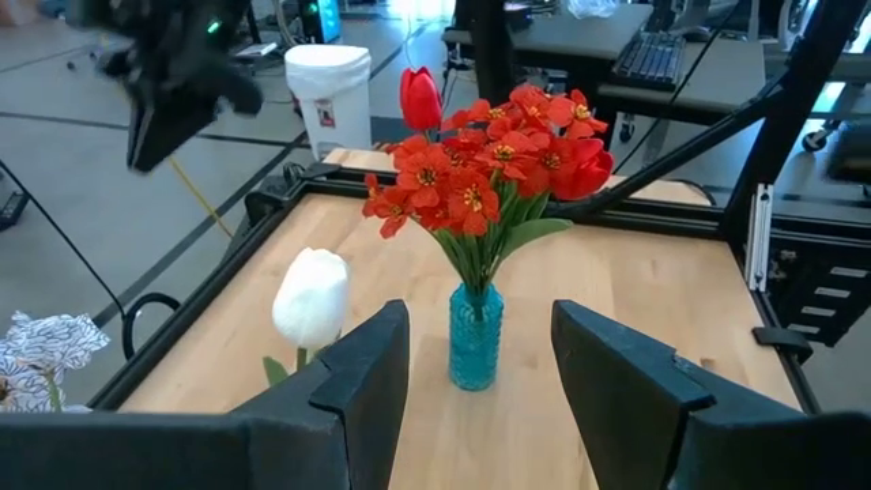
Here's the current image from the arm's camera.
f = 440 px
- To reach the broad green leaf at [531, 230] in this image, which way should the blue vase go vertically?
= up
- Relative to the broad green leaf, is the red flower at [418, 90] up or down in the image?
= up
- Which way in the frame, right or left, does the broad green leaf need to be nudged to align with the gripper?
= left
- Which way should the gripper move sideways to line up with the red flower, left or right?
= left
